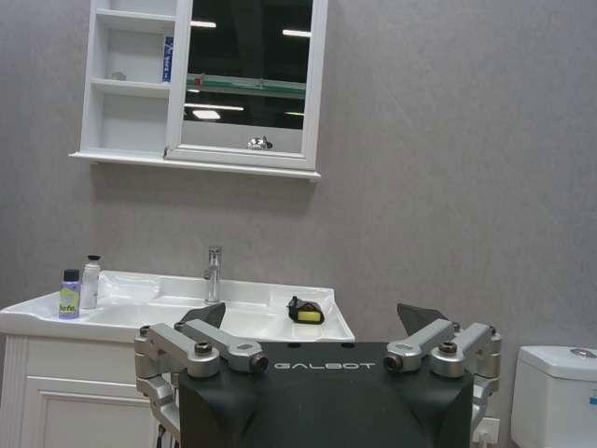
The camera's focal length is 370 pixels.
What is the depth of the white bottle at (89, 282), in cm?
104.7
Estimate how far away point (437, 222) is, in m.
1.253
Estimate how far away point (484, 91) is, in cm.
124.0
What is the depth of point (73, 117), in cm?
125.1
